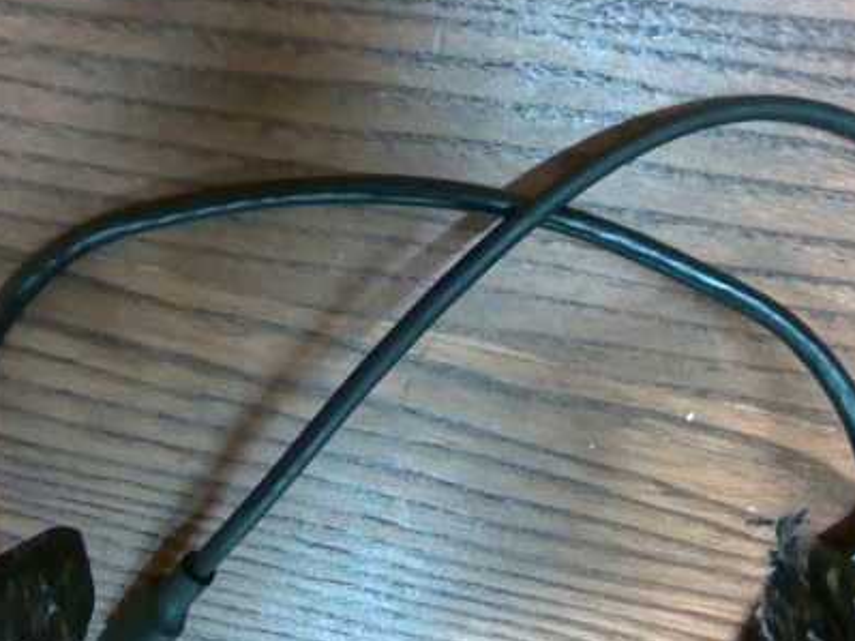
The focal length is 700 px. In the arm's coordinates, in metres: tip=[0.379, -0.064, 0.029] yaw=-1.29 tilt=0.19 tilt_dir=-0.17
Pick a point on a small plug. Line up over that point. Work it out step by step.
Small plug: pixel (144, 627)
Going straight down, the gripper lands at: (414, 449)
Gap right in the image ≈ -0.048 m
Gap up in the image ≈ -0.027 m
Image right, in the arm's axes = (cos(yaw), sin(yaw)) = (cos(-1.29), sin(-1.29)) = (0.277, -0.961)
Image up, in the arm's axes = (-sin(yaw), cos(yaw)) = (0.961, 0.277)
Move = gap right × image right + gap up × image up = -0.048 × (0.277, -0.961) + (-0.027) × (0.961, 0.277) = (-0.039, 0.039) m
New position = tip + move = (0.379, -0.064) + (-0.039, 0.039) = (0.340, -0.025) m
Length of the move = √((-0.039)² + 0.039²) = 0.055 m
Lined up before the move (within 0.02 m)? 0.055 ≥ 0.02, so no
